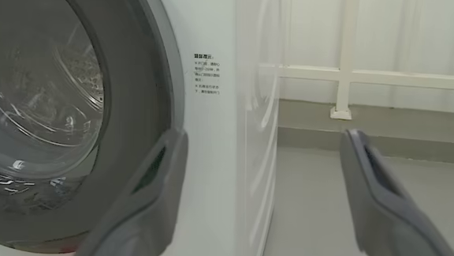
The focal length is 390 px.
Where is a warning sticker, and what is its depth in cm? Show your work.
Position in the image: (205, 65)
Edges: (205, 94), (207, 53)
Size in the image = sqrt((207 - 205)**2 + (94 - 53)**2) = 41 px
Actual size ~ 4.5 cm
Distance from the camera = focal length * actual size / size in the image = 390 * 4.5 / 41 = 42.8 cm
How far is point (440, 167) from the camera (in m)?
1.139
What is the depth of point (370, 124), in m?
1.246
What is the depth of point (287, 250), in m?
0.803
